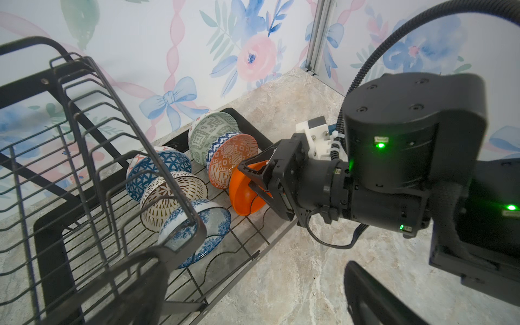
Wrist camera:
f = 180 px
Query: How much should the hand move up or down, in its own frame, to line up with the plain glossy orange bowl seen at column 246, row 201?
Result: Move 11.5 cm down.
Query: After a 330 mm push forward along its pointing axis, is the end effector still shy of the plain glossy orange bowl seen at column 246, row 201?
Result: No.
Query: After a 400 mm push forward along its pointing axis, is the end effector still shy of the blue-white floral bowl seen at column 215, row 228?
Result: No.
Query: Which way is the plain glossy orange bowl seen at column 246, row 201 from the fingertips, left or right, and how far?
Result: From here, 1.4 cm to the left.
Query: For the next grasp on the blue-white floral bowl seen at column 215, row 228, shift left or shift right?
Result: That's left.
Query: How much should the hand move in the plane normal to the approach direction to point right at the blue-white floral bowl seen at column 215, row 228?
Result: You'd move 7.0 cm to the left and 15.4 cm down.
